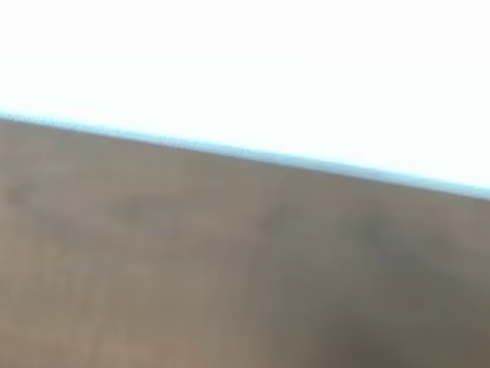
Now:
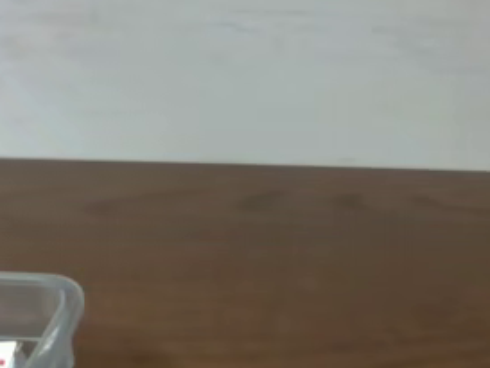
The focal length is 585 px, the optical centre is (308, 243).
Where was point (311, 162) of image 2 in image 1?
[341, 166]
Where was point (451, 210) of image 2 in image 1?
[465, 256]
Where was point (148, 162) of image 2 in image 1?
[178, 143]
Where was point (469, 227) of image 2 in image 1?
[476, 284]
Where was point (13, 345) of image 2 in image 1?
out of view
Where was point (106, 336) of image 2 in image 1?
out of view
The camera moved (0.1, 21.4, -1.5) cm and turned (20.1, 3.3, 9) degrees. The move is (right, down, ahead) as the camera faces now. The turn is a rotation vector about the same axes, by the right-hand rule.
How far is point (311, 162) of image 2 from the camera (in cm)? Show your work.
Same point in image 1: (341, 166)
Lens distortion: small
Corrected for the turn = (341, 166) rotated by (-20.1, -3.3, -9) degrees = (311, 371)
Shift in y = 371 − 162 = 209 px
Pixels from centre = 371 − 243 = 128 px
Depth = (focal length × move down − pixels from centre × move ahead) / shift = (585 × 21.4 − 128 × (-1.5)) / 209 = (12519 − (-192)) / 209 = 12711 / 209 = 60.8 cm
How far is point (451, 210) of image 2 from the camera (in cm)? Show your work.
Same point in image 1: (465, 256)
Lens distortion: small
Corrected for the turn = (465, 256) rotated by (-20.1, -3.3, -9) degrees = (455, 445)
Shift in y = 445 − 210 = 235 px
Pixels from centre = 445 − 243 = 202 px
Depth = (focal length × move down − pixels from centre × move ahead) / shift = (585 × 21.4 − 202 × (-1.5)) / 235 = (12519 − (-303)) / 235 = 12822 / 235 = 54.6 cm
